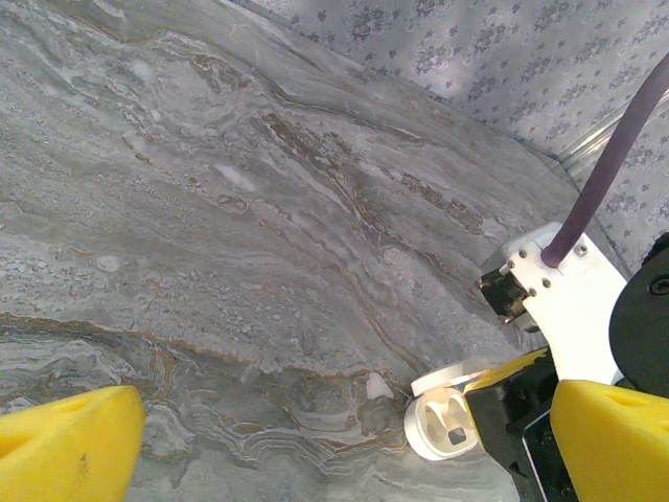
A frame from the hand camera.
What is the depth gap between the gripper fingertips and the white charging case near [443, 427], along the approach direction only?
0.120 m.
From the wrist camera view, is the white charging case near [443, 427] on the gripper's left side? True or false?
False.
